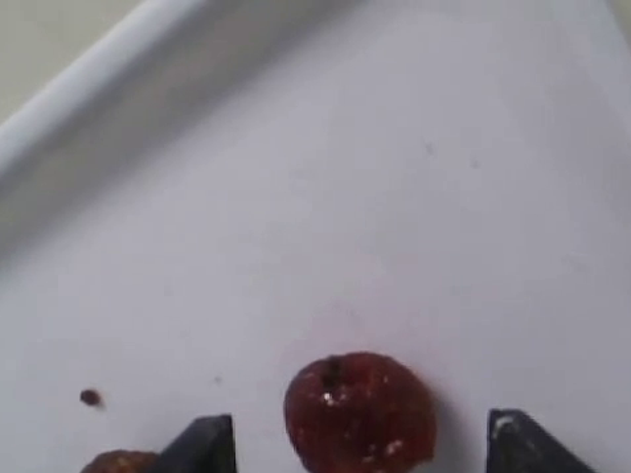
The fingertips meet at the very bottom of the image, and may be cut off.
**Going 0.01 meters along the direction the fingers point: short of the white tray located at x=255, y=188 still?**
Yes

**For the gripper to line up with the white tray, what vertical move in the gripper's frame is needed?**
Up 0.045 meters

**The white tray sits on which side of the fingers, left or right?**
Left

